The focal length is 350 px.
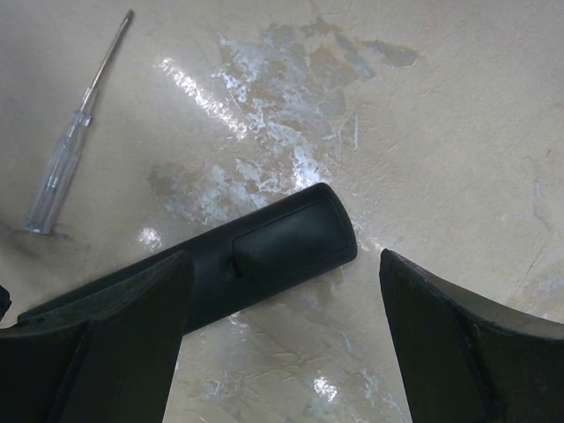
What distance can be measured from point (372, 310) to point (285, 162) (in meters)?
0.10

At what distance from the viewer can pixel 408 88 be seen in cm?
20.3

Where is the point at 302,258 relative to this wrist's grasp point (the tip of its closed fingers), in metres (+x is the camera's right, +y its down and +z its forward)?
(0.009, 0.004, 0.031)

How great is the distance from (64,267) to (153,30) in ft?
0.48

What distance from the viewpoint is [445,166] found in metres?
0.20

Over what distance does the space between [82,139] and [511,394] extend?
8.64 inches

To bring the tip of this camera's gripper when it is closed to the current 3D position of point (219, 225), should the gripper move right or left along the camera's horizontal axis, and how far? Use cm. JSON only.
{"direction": "left", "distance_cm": 3.8}

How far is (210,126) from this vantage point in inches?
7.83

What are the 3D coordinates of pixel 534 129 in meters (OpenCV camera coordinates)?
(0.147, -0.052, 0.205)

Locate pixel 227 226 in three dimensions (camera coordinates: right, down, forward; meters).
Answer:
(-0.032, 0.005, 0.184)

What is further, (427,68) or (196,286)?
(427,68)

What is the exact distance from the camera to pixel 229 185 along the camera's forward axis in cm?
19.8

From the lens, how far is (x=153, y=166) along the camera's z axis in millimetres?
197

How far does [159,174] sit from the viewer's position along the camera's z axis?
19.7cm

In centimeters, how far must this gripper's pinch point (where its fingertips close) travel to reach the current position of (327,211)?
4.4

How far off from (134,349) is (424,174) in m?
0.17

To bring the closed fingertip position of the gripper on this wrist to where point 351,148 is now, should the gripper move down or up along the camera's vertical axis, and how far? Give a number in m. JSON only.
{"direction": "up", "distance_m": 0.058}

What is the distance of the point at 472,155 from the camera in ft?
0.67

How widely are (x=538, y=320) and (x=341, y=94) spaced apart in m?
0.16

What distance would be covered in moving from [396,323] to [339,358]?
0.08m

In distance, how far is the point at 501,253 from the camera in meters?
0.20

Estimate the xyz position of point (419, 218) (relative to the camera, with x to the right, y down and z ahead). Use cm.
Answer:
(7.6, 0.1, 20.1)

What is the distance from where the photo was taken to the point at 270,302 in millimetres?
197

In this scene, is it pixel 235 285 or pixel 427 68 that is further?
pixel 427 68
